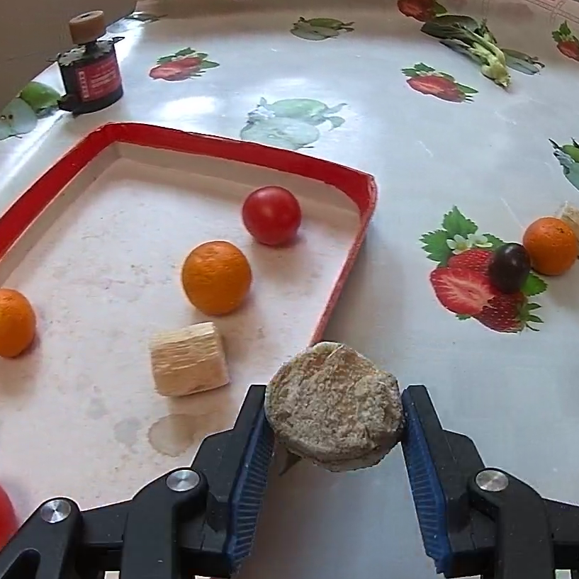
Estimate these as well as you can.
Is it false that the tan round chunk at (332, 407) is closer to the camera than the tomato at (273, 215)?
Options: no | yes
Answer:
no
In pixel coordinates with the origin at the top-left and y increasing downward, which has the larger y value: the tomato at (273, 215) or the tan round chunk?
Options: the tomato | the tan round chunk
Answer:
the tan round chunk
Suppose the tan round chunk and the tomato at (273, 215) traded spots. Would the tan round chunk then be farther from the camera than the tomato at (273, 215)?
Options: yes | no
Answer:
yes
